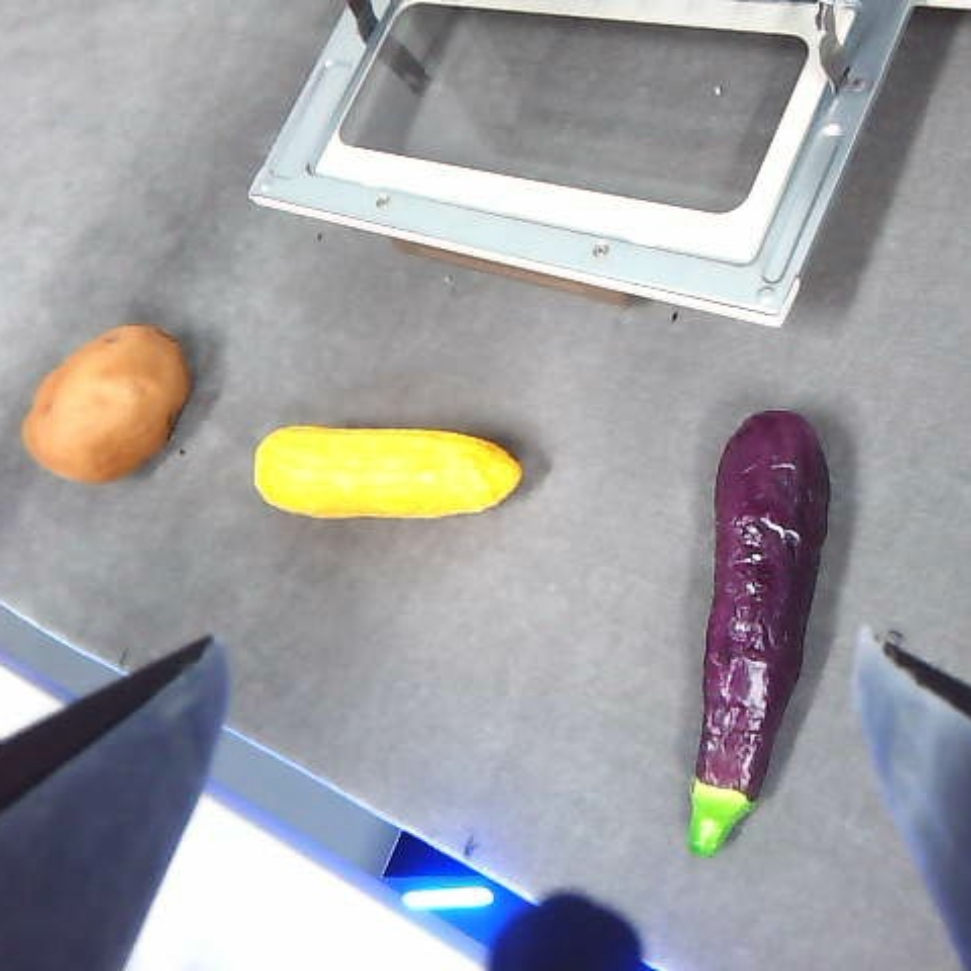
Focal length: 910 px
**Determine how far the end effector tips are from the eggplant seen at column 761, row 609. (Unit: cm) Format: JSON**
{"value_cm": 21.2}

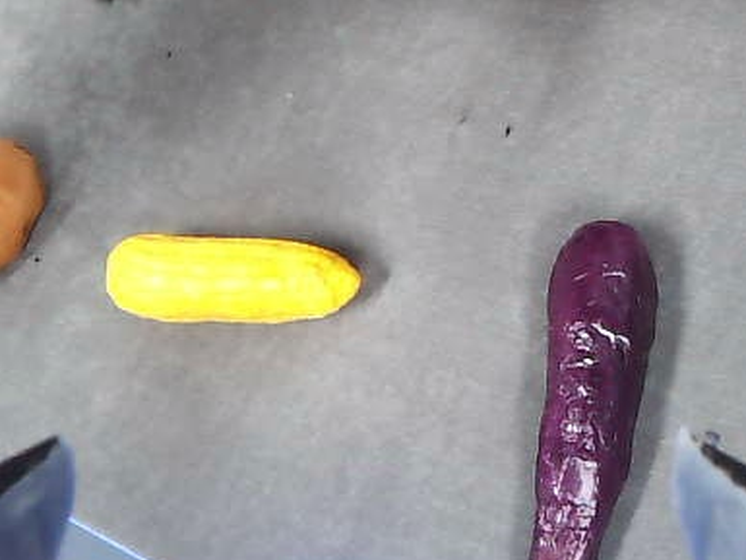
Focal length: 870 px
**Determine how far the end effector tips are from the eggplant seen at column 593, row 411. (Unit: cm) Format: JSON**
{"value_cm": 21.2}

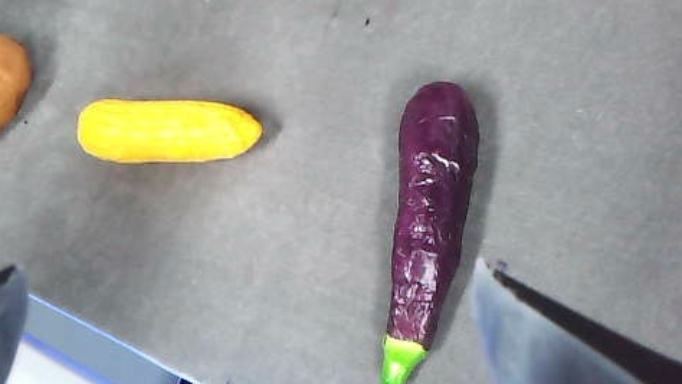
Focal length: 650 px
**Determine how far the end effector tips are from the eggplant seen at column 433, row 209. (Unit: cm) Format: JSON**
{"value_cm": 22.6}

